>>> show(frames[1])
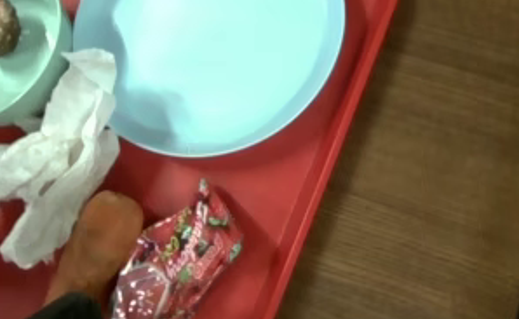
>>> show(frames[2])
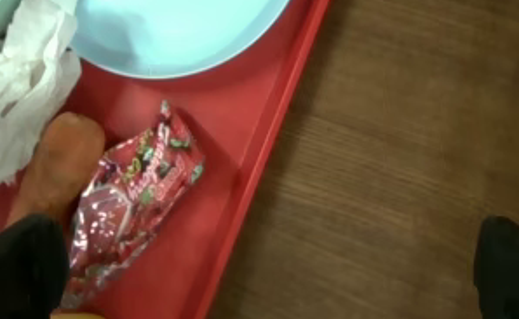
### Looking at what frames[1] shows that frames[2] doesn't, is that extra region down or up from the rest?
Up.

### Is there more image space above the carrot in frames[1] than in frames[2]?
Yes.

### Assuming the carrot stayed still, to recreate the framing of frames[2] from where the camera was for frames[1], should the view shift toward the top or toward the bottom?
Toward the bottom.

